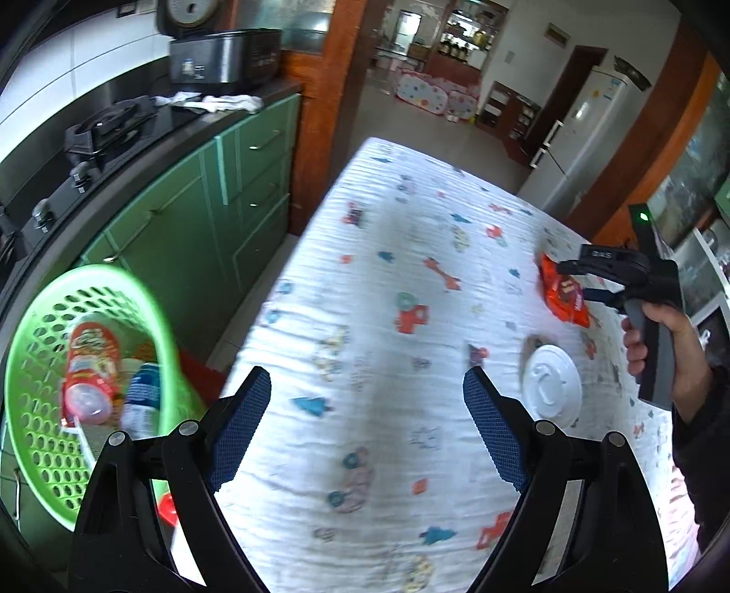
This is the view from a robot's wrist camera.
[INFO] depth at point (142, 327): 25.2 cm.
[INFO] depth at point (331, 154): 96.0 cm.
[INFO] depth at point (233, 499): 14.4 cm.
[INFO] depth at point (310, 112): 79.9 cm.
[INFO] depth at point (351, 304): 25.8 cm.
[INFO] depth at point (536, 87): 260.1 cm.
